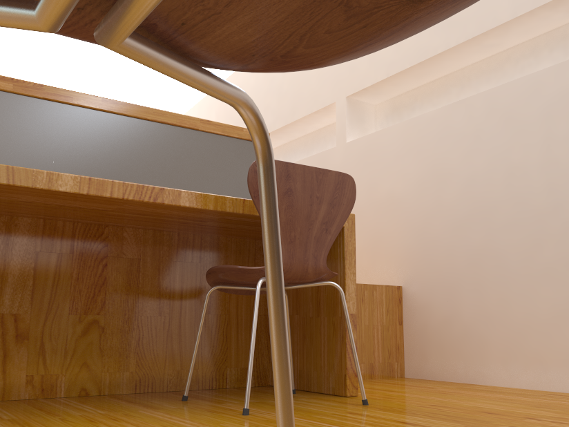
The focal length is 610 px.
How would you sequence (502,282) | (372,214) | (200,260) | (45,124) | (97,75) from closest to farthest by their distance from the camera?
(45,124) < (200,260) < (502,282) < (372,214) < (97,75)

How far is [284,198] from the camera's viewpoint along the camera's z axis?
1728 mm

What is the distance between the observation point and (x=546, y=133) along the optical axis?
2.35m

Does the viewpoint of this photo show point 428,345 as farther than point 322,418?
Yes

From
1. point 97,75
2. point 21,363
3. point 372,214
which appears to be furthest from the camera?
point 97,75

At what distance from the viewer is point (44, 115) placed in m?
2.04

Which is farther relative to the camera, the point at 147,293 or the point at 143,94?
the point at 143,94

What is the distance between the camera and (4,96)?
1.98 metres

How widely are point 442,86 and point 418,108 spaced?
0.57ft

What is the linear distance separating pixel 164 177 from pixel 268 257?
192 centimetres

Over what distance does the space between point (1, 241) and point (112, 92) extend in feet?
18.6

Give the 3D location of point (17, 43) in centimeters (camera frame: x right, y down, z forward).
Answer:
(-283, -181, 646)

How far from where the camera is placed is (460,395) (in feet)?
6.75

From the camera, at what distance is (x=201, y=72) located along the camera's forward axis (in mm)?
323

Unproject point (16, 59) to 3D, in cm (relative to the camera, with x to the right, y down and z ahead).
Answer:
(-302, -173, 684)

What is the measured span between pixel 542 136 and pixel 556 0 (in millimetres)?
530

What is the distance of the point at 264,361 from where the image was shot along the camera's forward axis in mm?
2335

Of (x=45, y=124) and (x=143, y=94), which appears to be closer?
(x=45, y=124)

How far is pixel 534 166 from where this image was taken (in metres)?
2.37

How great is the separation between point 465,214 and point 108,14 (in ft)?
8.25

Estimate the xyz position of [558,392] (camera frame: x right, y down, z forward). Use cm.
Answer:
(97, 63, 218)

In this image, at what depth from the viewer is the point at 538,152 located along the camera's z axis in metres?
2.37

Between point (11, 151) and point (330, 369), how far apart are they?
1.27m
